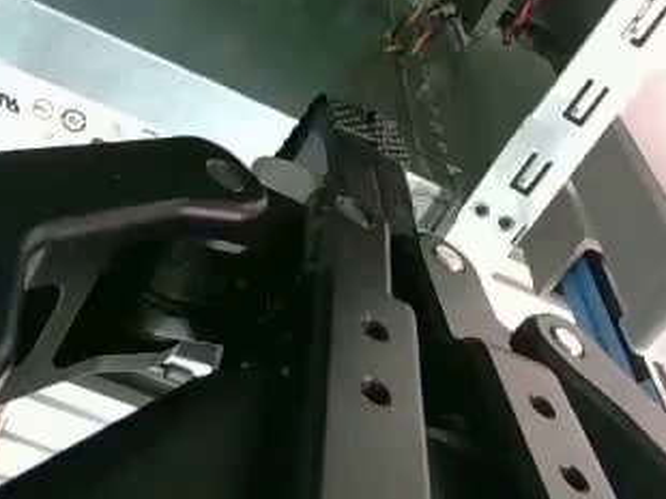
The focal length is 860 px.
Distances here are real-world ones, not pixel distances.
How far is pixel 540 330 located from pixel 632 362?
0.232 m

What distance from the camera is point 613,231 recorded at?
1.053 ft

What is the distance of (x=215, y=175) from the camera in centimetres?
11.3

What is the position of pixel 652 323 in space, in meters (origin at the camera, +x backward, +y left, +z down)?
(-0.274, -0.100, 0.023)

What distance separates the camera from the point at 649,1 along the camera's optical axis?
0.598 feet

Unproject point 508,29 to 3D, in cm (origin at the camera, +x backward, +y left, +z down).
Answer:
(-20.5, -4.2, -5.3)

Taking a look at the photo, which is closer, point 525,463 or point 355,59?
point 525,463

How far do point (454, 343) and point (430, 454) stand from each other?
0.018 meters

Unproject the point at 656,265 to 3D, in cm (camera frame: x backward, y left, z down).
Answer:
(-28.9, -10.7, 0.5)

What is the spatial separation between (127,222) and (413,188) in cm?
14.0

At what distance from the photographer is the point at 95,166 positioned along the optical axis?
0.100 meters

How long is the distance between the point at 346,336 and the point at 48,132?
15.3cm

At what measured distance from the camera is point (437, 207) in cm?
22.8

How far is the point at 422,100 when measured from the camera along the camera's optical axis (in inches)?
10.26

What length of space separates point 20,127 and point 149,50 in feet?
0.136

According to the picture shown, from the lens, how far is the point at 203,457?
0.078m

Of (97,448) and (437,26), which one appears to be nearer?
(97,448)

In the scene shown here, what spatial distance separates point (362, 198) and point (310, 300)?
36mm

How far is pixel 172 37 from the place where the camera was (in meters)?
0.217

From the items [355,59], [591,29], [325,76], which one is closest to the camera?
[591,29]

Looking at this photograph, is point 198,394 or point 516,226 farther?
point 516,226

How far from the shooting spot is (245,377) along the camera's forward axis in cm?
9.1

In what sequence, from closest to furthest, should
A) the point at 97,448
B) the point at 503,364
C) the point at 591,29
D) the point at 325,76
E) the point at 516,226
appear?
the point at 97,448 < the point at 503,364 < the point at 591,29 < the point at 516,226 < the point at 325,76
